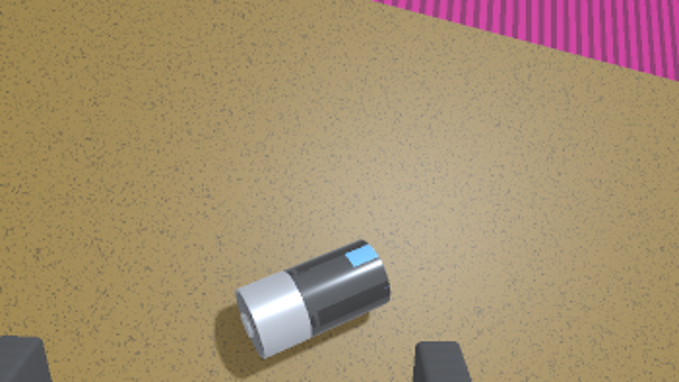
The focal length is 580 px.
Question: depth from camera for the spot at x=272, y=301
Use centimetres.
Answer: 19.1 centimeters

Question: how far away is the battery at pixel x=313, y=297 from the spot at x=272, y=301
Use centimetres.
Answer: 1.4 centimeters

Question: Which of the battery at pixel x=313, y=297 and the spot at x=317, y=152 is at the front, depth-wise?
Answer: the battery at pixel x=313, y=297

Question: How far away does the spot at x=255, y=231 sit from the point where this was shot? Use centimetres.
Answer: 22.7 centimeters

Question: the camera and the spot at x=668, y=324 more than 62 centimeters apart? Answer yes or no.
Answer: no

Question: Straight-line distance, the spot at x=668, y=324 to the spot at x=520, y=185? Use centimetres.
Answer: 8.6 centimeters

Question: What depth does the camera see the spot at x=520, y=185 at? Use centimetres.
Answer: 26.3 centimeters

